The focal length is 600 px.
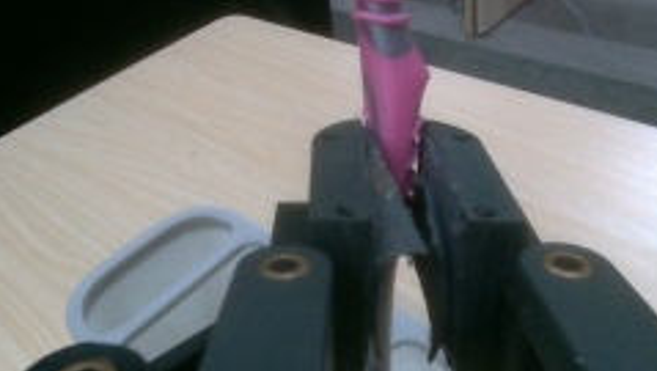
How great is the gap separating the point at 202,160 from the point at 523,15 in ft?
5.575

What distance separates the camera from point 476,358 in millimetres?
79

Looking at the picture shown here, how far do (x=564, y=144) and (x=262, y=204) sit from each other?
225 mm

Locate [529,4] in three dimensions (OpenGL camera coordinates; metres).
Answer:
(0.678, 0.612, -1.958)

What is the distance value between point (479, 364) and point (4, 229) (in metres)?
0.456

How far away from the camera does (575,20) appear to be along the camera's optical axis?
1.831 m

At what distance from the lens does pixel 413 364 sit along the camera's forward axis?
20.2cm

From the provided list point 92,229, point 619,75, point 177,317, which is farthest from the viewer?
point 619,75

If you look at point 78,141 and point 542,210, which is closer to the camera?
point 542,210

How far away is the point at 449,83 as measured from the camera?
0.517m

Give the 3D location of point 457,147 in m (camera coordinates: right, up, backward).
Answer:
(0.020, 0.006, -0.093)

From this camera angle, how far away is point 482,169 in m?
0.087

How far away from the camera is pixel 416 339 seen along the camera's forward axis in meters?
0.201

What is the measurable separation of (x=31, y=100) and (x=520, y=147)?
33.01 inches

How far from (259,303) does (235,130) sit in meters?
0.453

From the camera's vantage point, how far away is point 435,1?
6.876 ft

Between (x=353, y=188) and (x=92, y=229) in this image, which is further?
(x=92, y=229)

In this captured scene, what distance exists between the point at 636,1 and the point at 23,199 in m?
1.962

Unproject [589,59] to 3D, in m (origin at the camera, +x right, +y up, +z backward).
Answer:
(0.745, 0.360, -1.665)

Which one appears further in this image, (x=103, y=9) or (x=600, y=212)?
(x=103, y=9)

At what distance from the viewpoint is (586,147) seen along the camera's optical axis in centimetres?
43.0

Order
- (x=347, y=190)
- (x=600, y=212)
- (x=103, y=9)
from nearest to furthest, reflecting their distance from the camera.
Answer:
(x=347, y=190)
(x=600, y=212)
(x=103, y=9)

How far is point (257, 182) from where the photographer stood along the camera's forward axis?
1.485ft
